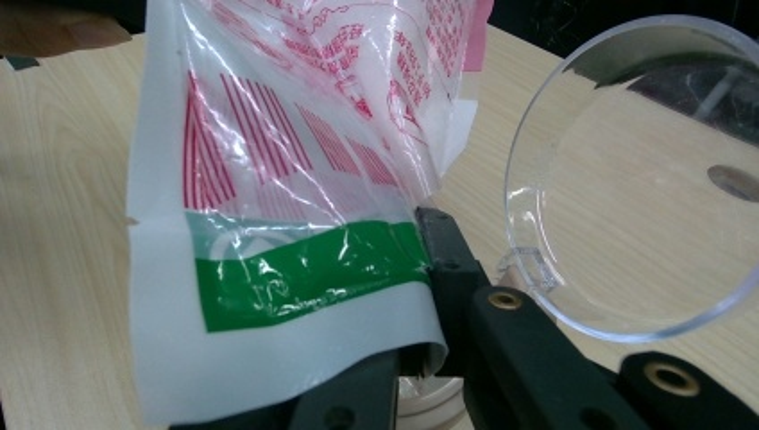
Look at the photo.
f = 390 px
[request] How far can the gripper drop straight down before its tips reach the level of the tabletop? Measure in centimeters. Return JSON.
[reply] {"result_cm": 12.4}
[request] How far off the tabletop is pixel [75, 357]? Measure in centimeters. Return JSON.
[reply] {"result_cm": 0.0}
